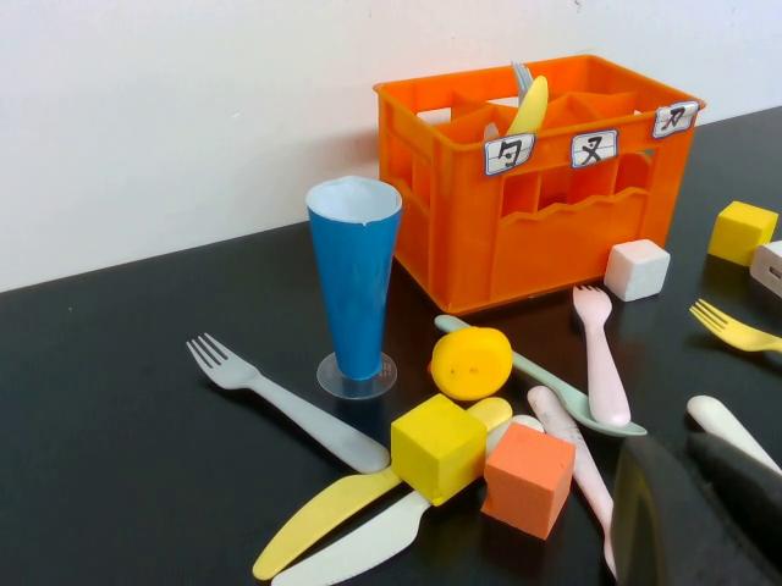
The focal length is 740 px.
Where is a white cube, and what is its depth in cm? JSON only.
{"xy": [639, 263], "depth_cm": 53.4}
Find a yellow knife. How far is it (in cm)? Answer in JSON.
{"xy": [351, 493], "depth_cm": 38.9}
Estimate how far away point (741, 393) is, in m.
0.46
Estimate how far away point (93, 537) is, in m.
0.37
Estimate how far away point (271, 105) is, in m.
0.58
